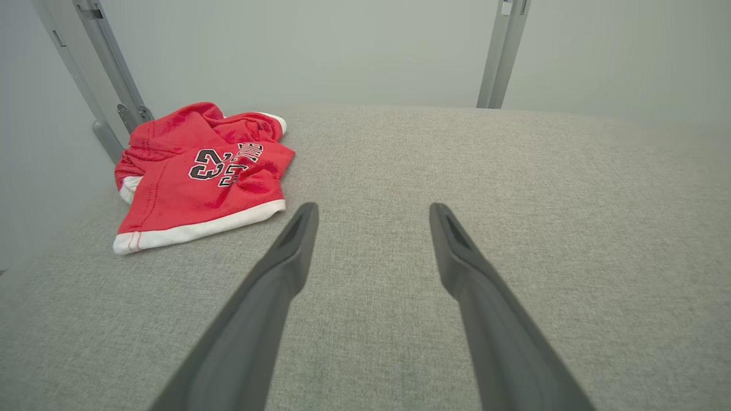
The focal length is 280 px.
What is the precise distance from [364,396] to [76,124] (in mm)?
930

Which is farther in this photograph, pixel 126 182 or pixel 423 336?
pixel 126 182

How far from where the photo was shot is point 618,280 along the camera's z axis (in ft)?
0.60

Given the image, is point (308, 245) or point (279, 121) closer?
point (308, 245)

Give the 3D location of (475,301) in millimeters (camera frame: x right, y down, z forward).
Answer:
(27, 27, 70)

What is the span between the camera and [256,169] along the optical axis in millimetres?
253

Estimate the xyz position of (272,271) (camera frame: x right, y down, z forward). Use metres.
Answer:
(-0.026, 0.021, 0.074)

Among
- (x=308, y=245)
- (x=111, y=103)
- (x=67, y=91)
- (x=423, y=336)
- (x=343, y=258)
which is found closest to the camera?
(x=308, y=245)

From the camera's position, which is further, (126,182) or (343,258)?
(126,182)

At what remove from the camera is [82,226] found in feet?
0.80

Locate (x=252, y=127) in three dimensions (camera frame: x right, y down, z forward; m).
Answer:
(-0.126, -0.072, 0.298)

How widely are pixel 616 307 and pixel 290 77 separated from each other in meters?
0.76

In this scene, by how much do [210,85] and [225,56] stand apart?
0.10m

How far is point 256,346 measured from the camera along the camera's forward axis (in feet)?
0.20

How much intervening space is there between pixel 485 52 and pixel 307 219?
0.72 metres

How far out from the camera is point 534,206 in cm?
23.5

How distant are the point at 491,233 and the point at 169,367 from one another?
229 millimetres

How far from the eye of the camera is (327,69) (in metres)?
0.71

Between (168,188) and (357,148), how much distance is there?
7.32 inches

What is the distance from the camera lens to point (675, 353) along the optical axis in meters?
0.15

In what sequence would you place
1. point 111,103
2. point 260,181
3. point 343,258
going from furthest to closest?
point 111,103 → point 260,181 → point 343,258

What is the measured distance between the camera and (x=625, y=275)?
18.4cm

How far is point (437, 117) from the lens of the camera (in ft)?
1.30
